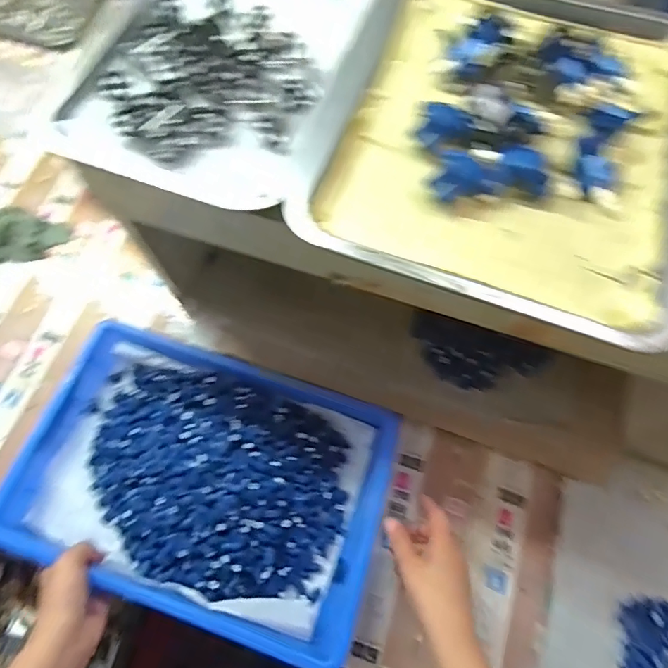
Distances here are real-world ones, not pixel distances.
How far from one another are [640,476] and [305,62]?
547mm

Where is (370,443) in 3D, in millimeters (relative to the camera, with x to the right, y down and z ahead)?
(40, 122, 545)

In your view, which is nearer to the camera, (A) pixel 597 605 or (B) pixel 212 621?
(B) pixel 212 621

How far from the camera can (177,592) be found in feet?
1.52

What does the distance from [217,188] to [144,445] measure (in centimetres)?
31.1

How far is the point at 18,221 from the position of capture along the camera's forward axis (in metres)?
0.63

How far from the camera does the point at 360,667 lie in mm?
505

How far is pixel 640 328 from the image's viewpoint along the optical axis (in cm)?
30.4

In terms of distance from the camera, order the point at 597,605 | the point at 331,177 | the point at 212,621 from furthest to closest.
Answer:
the point at 597,605, the point at 212,621, the point at 331,177

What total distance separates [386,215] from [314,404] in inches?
10.96

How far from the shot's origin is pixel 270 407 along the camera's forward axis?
53.4cm

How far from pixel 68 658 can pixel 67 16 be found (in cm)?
93.6

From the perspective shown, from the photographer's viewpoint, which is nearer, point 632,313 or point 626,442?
point 632,313

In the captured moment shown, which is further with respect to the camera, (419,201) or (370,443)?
(370,443)

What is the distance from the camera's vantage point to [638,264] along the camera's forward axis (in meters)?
0.33

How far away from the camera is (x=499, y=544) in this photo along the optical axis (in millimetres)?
535

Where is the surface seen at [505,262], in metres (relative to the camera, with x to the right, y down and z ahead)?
(0.121, -0.051, 0.340)

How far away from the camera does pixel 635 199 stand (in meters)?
0.34

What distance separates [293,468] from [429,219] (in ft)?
1.02

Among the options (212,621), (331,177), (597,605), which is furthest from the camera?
(597,605)

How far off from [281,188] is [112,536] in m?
0.41

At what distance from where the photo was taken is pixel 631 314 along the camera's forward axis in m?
0.31

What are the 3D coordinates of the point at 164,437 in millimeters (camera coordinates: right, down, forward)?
(-182, 110, 509)
